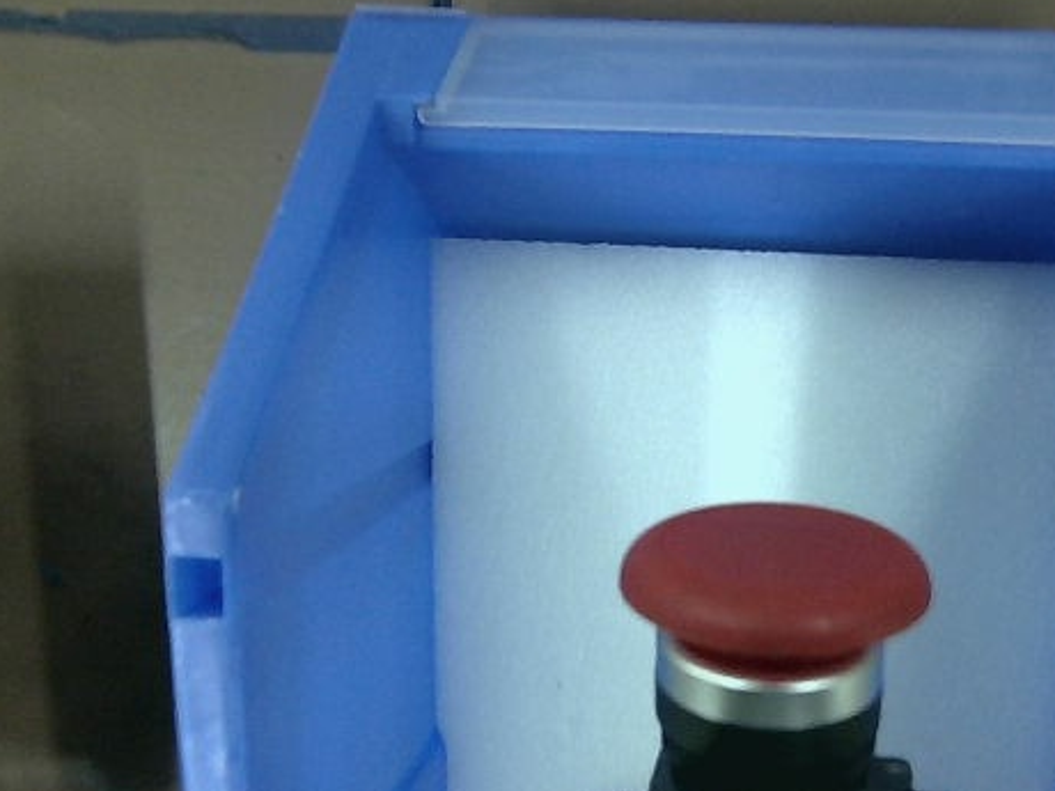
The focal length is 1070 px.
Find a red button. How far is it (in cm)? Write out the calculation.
Position in the image: (785, 590)
Edges: (621, 580), (928, 600)
Size in pixels = √((928 - 621)² + (600 - 580)²) = 308 px
Real size ≈ 4.2 cm
Distance from the camera = focal length · real size / size in pixels = 1070 · 4.2 / 308 = 14.6 cm
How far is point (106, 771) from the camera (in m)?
0.337
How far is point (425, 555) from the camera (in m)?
0.274
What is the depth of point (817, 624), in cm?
13.6
